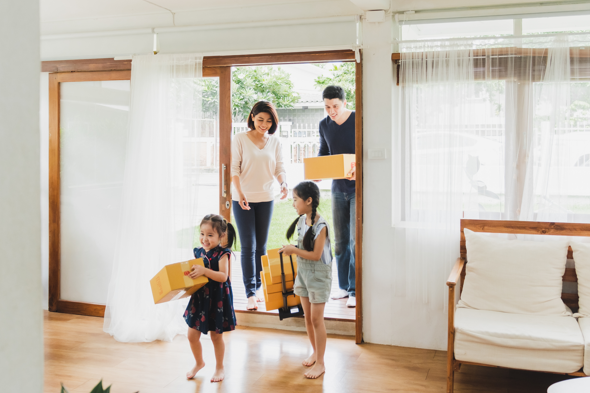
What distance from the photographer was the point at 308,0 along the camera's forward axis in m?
3.86

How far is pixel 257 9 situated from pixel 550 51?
1979 millimetres

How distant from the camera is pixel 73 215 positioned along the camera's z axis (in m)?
4.55

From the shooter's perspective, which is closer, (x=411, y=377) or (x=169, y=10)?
(x=411, y=377)

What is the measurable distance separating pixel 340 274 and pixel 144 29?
8.34 feet

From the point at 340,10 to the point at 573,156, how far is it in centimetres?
179

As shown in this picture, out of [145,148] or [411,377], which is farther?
[145,148]

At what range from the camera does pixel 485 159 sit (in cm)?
355

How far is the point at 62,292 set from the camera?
461 cm

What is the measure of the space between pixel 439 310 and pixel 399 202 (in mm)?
773

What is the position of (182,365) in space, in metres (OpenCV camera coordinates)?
(-0.70, 1.06, 3.36)

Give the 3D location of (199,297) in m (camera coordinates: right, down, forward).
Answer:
(-0.55, 0.58, 3.11)

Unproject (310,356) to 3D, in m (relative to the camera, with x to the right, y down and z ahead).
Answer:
(0.10, 1.02, 3.45)

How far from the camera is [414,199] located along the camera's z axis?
144 inches

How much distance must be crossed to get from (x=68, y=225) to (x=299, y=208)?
7.93 ft

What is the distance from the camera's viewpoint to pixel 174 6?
159 inches

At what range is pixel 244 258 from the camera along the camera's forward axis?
4244 mm

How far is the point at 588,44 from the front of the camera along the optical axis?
3.34 m

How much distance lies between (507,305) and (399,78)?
5.24 feet

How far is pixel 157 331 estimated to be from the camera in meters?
3.89
